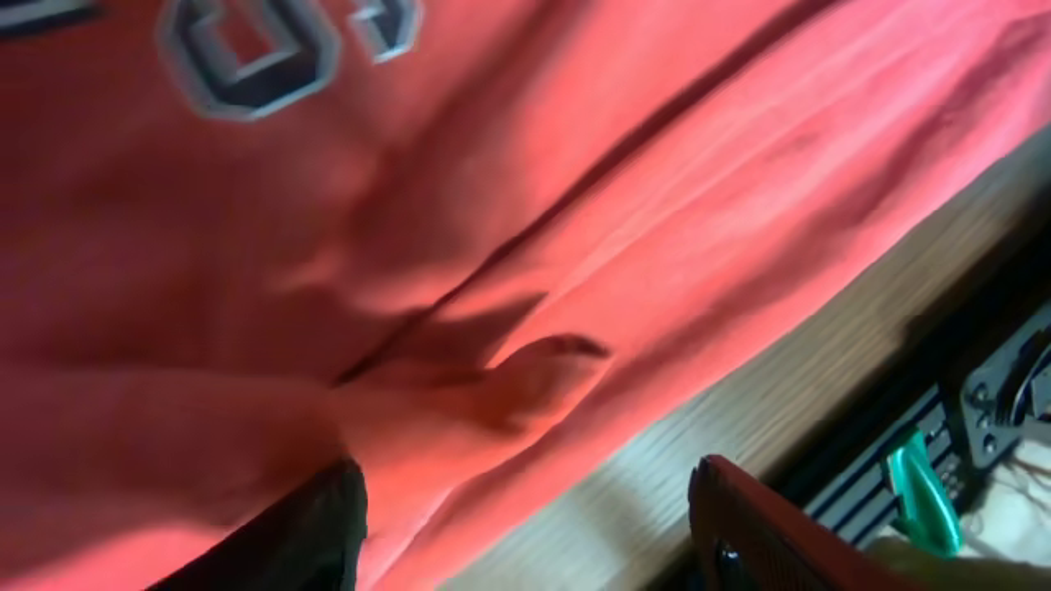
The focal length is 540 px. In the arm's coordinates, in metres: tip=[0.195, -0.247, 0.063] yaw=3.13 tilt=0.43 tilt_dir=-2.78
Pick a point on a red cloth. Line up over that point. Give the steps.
Red cloth: pixel (621, 173)
Where the gripper would land: (446, 365)
Offset right in the image: about 0.049 m
Offset up in the image: about 0.050 m
Image right, in the arm's axes = (cos(yaw), sin(yaw)) = (cos(3.13), sin(3.13)) = (-1.000, 0.012)
Image up, in the arm's axes = (-sin(yaw), cos(yaw)) = (-0.012, -1.000)
Move = offset right * image right + offset up * image up = 0.049 * (-1.000, 0.012) + 0.050 * (-0.012, -1.000) = (-0.050, -0.049) m
Goal = tip + move = (0.195, -0.247) + (-0.050, -0.049) = (0.145, -0.296) m
Distance to move = sqrt((-0.050)^2 + (-0.049)^2) = 0.070 m
Already lined up (within 0.02 m)? 0.070 >= 0.02, so no
